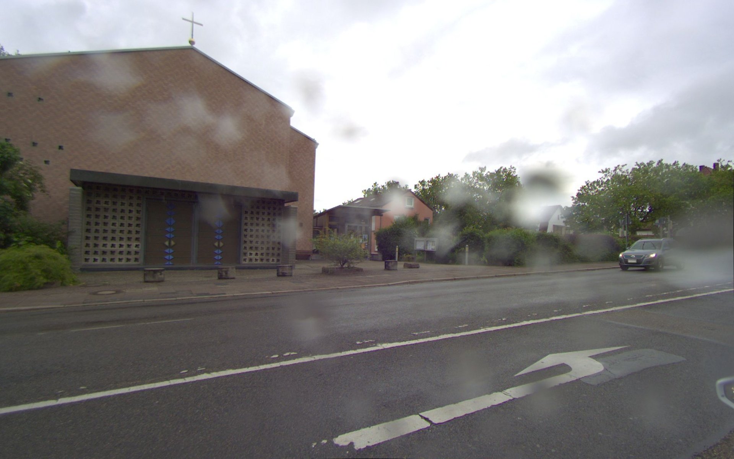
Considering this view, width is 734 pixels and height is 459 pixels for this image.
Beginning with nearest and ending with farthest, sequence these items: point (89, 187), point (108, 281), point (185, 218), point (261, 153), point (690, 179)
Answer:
point (108, 281) < point (89, 187) < point (185, 218) < point (261, 153) < point (690, 179)

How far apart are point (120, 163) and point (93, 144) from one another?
143 centimetres

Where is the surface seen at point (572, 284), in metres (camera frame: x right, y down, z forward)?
(6.39, 1.56, 11.88)

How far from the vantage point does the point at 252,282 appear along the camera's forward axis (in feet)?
40.3

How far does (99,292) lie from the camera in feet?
32.1

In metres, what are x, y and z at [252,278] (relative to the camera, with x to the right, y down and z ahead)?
(-4.04, 1.53, 12.95)

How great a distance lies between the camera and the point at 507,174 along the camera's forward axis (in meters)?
64.9

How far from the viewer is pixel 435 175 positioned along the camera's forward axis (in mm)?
77673

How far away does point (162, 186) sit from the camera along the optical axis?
58.1ft

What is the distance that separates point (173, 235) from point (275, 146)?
9159 mm

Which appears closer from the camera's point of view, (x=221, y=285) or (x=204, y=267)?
(x=221, y=285)

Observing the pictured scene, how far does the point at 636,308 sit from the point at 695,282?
6.55 m

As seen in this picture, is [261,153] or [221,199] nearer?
[221,199]

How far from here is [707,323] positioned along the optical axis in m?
6.51

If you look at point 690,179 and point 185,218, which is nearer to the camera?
point 185,218

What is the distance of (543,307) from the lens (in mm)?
7809

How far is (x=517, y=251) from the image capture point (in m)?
21.7

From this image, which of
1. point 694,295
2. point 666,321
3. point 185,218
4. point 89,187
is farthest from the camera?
point 185,218

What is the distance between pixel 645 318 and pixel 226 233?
1782 cm

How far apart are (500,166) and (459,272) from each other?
58.3 m

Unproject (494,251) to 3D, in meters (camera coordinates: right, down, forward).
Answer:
(7.08, 1.03, 21.30)

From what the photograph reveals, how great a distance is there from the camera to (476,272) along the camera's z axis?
16.1m

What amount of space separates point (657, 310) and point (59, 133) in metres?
24.5
